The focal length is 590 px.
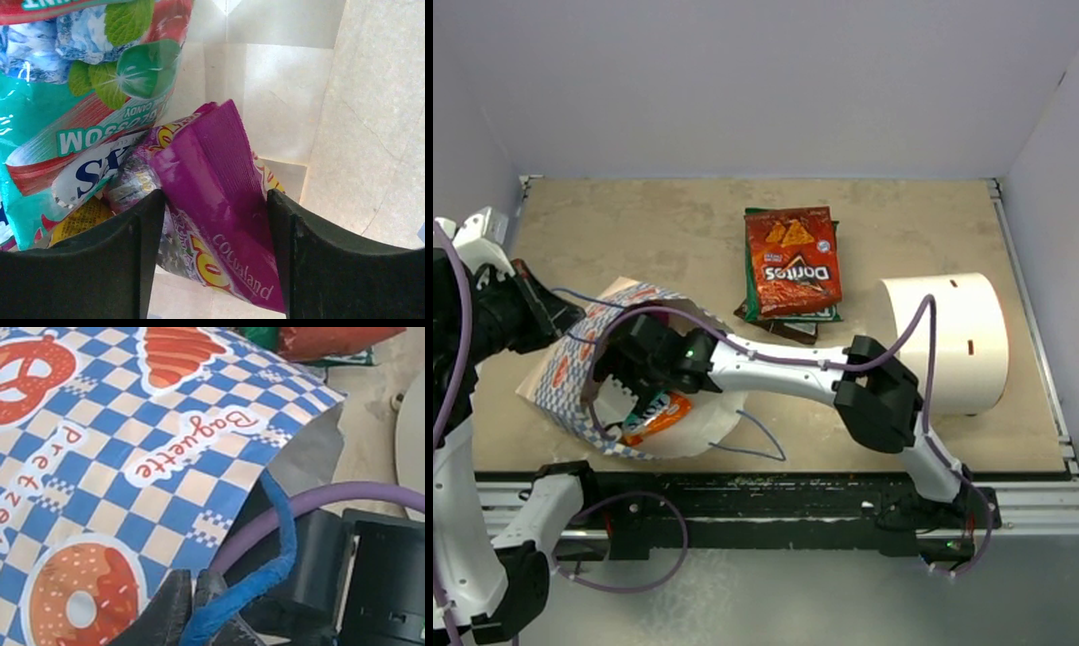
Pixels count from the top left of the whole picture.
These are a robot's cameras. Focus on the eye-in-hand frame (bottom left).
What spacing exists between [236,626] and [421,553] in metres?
0.175

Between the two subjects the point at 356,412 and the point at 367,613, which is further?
the point at 356,412

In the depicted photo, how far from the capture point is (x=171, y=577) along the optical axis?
0.134 meters

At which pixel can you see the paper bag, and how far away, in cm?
[39,490], 23.3 cm

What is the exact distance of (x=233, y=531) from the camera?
208mm

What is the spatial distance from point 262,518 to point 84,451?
79mm

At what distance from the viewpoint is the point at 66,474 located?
232mm

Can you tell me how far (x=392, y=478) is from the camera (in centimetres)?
68.1

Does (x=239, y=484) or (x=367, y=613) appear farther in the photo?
(x=367, y=613)

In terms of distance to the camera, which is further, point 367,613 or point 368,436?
point 368,436

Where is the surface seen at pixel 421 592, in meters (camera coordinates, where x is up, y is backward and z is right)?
(-0.046, -0.251, 0.090)

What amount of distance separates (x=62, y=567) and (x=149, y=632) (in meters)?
0.126

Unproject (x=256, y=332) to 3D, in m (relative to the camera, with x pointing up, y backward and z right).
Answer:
(0.134, -0.510, 0.038)

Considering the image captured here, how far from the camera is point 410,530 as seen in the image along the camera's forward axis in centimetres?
26.0

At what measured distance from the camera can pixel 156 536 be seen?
20.6 centimetres

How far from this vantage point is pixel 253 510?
8.31 inches

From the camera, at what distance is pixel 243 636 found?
0.325 ft

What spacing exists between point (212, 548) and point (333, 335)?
375 mm
